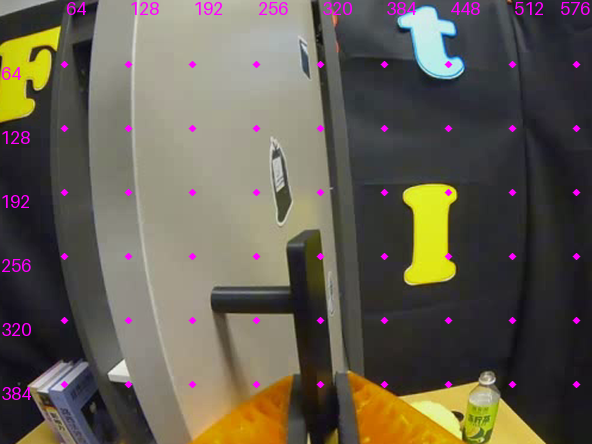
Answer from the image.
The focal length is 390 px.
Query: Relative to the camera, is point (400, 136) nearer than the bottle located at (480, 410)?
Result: No.
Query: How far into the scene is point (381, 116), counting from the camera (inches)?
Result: The depth is 37.4 in.
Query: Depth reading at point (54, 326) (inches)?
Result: That's 34.4 in.
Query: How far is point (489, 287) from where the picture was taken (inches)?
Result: 40.0 in from the camera.
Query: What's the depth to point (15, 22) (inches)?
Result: 30.6 in or so.
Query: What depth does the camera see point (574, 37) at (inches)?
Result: I'd say 28.1 in.
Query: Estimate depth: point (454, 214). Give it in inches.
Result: Depth: 38.9 in.
